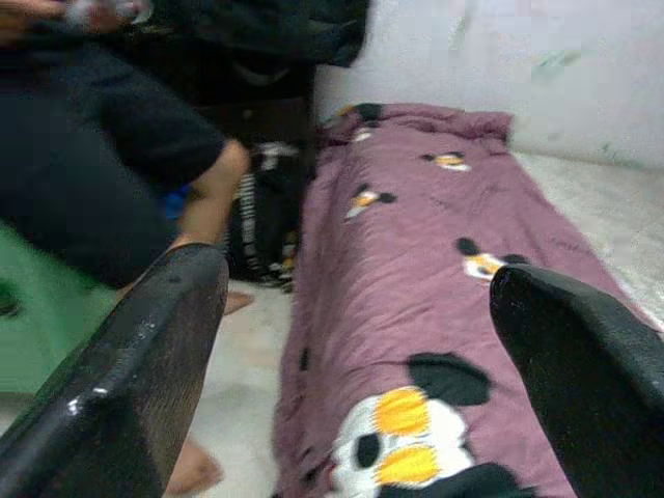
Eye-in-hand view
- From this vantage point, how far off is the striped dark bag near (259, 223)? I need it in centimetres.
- Around 110.0 cm.
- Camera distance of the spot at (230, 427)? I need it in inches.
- 34.7 in from the camera.
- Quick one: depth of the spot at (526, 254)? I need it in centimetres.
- I'd estimate 75.2 cm.
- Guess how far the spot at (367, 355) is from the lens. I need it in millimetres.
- 530 mm from the camera.
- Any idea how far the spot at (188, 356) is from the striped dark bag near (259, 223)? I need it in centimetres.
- Best guess: 104.1 cm.
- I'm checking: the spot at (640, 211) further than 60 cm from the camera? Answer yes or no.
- yes
